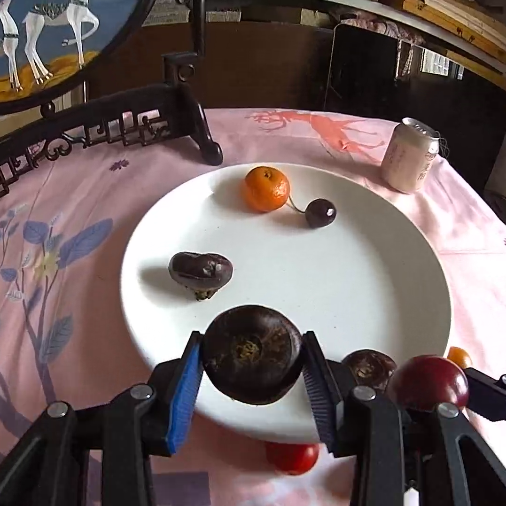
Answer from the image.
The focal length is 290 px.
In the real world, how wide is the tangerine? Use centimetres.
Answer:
About 4.6 centimeters
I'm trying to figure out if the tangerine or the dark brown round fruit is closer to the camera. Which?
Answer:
The dark brown round fruit
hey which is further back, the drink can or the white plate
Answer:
The drink can
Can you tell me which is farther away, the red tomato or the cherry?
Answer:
The cherry
